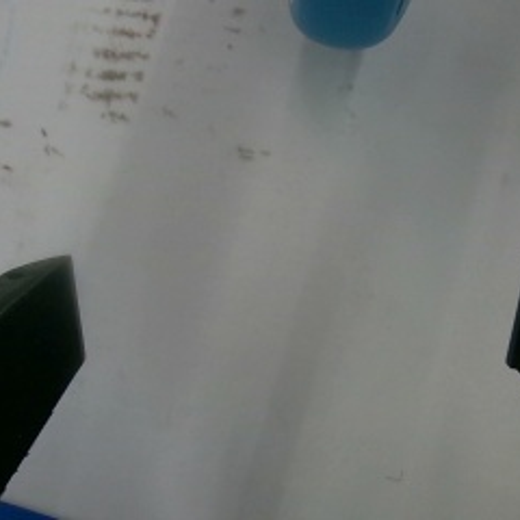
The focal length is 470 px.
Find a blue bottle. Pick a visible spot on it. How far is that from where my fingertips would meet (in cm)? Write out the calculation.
Where the fingertips would meet: pixel (289, 287), depth ≈ 11.2 cm
Blue bottle: pixel (347, 24), depth ≈ 17.8 cm
Forward = object depth - fingertip depth = 17.8 - 11.2 = 6.6 cm
Right of the fingertips ≈ 2.9 cm
Down from the fingertips ≈ -9.6 cm
Distance = √(forward² + right² + down²) = √(6.6² + 2.9² + (-9.6)²) = 12.0 cm
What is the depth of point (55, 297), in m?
0.09
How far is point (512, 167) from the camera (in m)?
0.22
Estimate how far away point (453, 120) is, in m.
0.22
